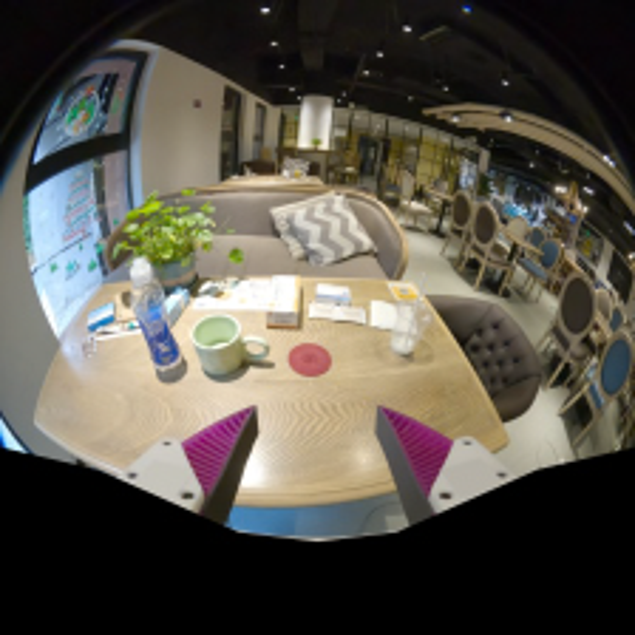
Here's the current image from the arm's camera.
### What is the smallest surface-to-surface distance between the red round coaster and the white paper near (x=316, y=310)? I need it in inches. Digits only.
4

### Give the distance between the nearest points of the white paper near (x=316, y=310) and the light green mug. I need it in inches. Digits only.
7

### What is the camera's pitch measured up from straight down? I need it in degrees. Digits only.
51

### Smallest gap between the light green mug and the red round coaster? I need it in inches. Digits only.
2

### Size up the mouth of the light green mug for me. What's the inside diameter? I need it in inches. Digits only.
4

